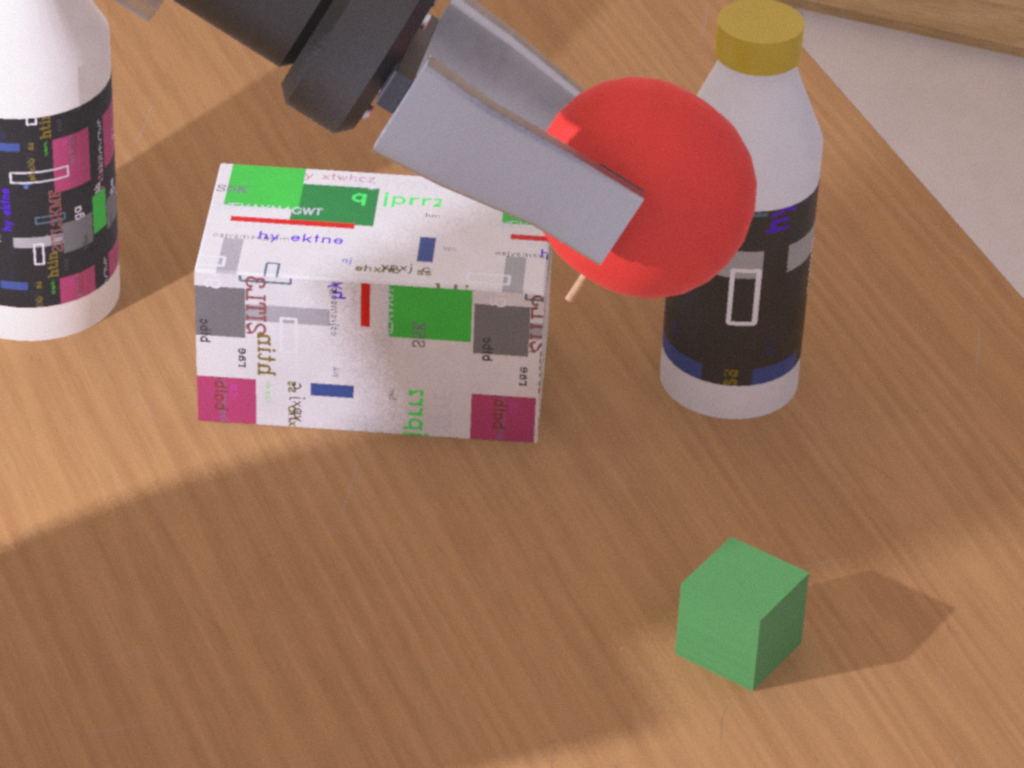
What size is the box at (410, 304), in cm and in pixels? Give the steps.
Real span ≈ 12.4 cm
Endpoints: (195, 290), (548, 314)
Span in pixels = √((548 − 195)² + (314 − 290)²) = 354 px
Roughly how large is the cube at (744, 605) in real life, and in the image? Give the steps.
Real span ≈ 4.3 cm
Endpoints: (714, 671), (768, 554)
Span in pixels = √((768 − 714)² + (671 − 554)²) = 129 px
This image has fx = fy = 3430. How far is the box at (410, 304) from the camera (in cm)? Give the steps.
Distance = focal length × real span ÷ span in pixels = 3430 × 12.4 ÷ 354 = 120.1 cm
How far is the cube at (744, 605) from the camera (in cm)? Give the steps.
Distance = focal length × real span ÷ span in pixels = 3430 × 4.3 ÷ 129 = 114.3 cm
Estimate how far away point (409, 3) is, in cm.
96.3
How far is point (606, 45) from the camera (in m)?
1.458
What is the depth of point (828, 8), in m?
3.155
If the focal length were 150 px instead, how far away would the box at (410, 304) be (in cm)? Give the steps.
Distance = focal length × real span ÷ span in pixels = 150 × 12.4 ÷ 354 = 5.3 cm
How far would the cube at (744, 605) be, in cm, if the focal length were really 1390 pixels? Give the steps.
Distance = focal length × real span ÷ span in pixels = 1390 × 4.3 ÷ 129 = 46.3 cm
